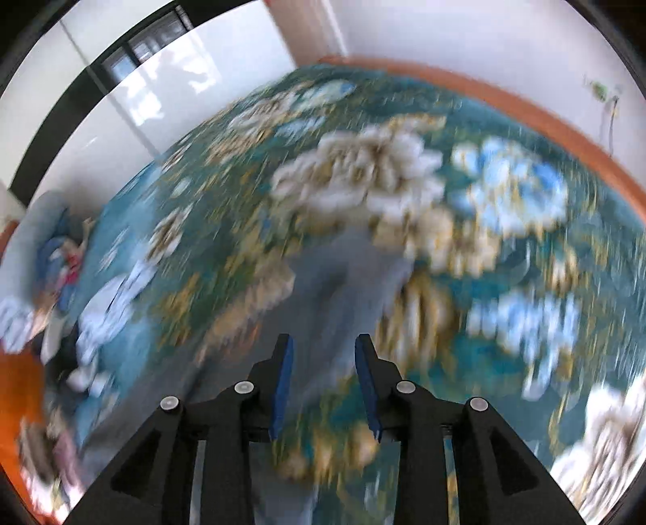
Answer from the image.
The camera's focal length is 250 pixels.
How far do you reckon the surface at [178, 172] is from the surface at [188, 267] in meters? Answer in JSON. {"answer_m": 0.493}
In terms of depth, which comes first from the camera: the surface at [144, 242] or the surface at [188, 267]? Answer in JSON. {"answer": "surface at [188, 267]"}
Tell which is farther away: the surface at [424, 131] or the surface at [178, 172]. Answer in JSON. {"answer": "surface at [178, 172]"}
